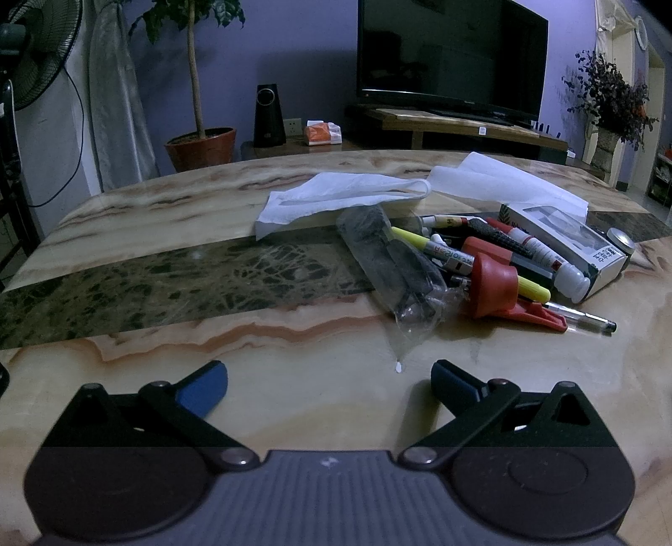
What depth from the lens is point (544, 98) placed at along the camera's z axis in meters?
1.434

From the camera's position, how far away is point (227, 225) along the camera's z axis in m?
0.293

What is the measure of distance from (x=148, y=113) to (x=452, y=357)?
146.8 cm

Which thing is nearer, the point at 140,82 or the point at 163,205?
the point at 163,205

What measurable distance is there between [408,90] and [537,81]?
2.734 ft

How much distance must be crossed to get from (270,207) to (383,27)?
107.9 cm

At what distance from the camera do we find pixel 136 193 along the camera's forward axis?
0.401 metres

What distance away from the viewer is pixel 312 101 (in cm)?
121.1

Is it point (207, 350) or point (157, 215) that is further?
point (157, 215)

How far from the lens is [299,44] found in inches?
41.21

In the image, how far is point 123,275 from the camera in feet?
0.757

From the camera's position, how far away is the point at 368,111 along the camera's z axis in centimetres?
106.2

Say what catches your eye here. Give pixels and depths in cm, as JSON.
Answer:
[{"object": "white tissue", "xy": [340, 198], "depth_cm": 28.5}, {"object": "marble table", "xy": [168, 370], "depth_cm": 15.7}]

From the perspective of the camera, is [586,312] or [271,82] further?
[271,82]

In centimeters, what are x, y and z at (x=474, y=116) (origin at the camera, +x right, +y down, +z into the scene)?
(65.5, -79.2, 115.5)

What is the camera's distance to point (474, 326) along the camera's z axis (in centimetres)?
18.4

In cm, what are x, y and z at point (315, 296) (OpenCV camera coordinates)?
(-1.0, 0.4, 20.9)

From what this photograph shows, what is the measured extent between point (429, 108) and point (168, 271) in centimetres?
129.8
